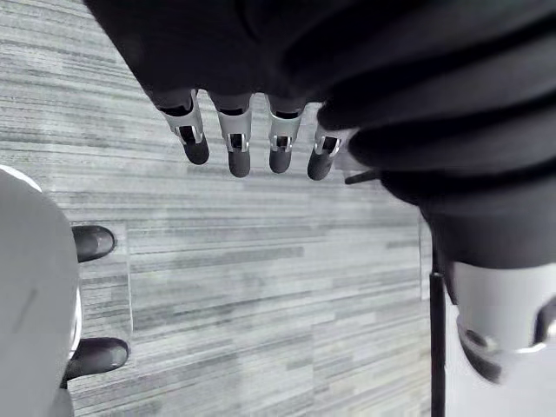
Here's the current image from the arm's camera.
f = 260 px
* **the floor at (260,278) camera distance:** 678 mm
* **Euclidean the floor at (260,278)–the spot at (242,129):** 583 mm
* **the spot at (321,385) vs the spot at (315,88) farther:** the spot at (321,385)
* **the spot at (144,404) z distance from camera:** 552 mm
